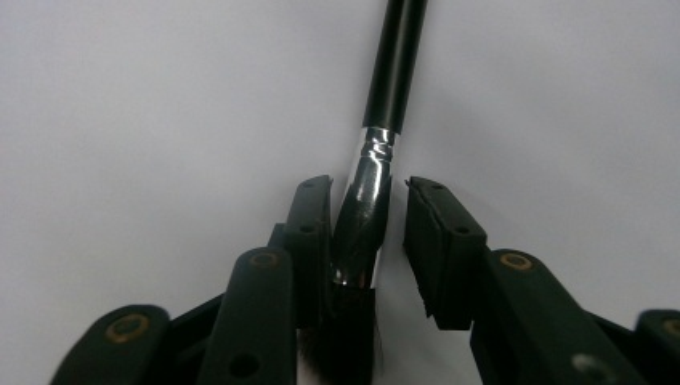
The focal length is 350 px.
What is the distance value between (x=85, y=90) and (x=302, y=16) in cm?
7.5

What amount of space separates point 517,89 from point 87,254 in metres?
0.149

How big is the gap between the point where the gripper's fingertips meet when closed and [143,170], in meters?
0.074

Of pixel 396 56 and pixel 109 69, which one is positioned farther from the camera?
pixel 109 69

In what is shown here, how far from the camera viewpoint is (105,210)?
0.113m

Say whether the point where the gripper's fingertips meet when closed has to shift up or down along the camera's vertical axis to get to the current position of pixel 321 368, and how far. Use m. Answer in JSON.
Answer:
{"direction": "down", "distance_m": 0.035}

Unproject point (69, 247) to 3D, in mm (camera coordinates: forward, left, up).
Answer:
(113, 88, -18)

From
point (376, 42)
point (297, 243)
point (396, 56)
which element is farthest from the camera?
point (376, 42)

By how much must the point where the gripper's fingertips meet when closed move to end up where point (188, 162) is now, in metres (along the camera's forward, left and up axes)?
(0.000, 0.058, 0.016)

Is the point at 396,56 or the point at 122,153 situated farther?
the point at 122,153

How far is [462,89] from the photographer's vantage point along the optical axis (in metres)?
0.111

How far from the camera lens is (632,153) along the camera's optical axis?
0.109m

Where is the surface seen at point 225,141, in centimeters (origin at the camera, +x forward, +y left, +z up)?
(11.2, 3.7, 1.6)

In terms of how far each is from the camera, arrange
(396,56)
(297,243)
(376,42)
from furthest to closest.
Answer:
1. (376,42)
2. (396,56)
3. (297,243)

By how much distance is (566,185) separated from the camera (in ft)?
0.359

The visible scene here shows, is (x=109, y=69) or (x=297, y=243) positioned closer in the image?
(x=297, y=243)

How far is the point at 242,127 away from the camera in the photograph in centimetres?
11.2

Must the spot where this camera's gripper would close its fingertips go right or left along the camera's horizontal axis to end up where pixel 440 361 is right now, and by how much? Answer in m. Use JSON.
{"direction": "right", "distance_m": 0.023}

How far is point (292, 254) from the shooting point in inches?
2.75

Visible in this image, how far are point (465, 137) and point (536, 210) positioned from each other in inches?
1.27

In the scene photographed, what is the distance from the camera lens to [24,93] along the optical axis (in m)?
0.114

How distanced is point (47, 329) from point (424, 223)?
4.94 inches

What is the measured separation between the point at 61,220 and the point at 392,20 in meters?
0.121

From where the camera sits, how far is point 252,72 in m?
0.112

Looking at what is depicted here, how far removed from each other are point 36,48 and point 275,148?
0.282 ft

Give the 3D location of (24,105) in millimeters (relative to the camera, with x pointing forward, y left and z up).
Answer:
(114, 103, 29)

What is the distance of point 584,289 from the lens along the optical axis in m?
0.109
